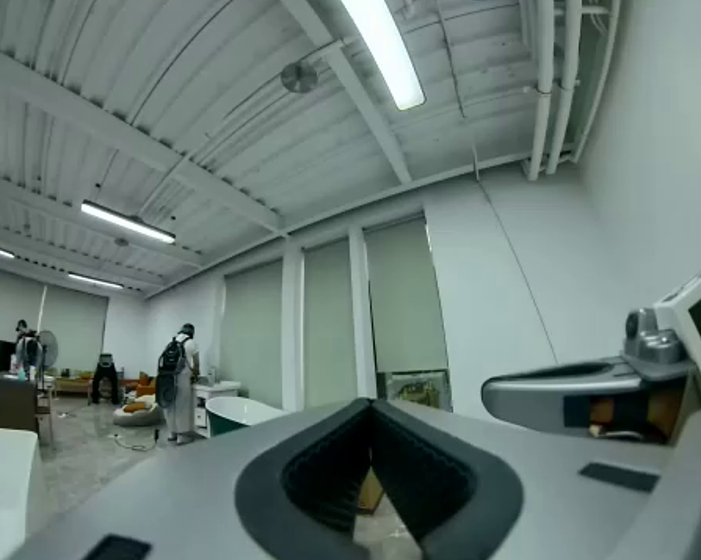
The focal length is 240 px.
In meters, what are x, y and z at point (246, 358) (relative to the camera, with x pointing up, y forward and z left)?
(-1.108, 3.137, 1.476)

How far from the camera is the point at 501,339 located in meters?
1.672

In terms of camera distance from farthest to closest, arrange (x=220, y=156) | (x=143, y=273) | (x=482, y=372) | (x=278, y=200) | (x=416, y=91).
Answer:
(x=143, y=273), (x=278, y=200), (x=220, y=156), (x=482, y=372), (x=416, y=91)

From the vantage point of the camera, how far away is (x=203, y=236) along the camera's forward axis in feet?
10.687

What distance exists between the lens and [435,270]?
2195 mm

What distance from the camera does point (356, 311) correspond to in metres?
2.406

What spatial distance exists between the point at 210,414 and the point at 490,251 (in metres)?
3.165

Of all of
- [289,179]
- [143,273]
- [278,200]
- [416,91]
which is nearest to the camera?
[416,91]

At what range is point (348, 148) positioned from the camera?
6.608ft

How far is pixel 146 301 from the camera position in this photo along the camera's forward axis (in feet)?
16.849

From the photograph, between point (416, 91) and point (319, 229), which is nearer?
point (416, 91)

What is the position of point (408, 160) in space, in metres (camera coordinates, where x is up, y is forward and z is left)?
(1.186, 2.167, -0.565)

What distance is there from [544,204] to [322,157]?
2.098 meters

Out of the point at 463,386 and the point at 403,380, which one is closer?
the point at 463,386

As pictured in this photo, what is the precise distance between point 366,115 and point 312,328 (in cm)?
220.0

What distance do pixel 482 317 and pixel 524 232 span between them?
2.754 ft

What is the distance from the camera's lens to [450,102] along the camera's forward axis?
60.42 inches

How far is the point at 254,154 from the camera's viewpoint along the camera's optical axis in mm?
2001

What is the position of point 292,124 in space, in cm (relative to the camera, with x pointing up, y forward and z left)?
(127.9, 173.7, 48.5)

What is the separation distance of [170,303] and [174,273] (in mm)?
816

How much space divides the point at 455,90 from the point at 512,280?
62.08 inches

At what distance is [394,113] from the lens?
1.669m
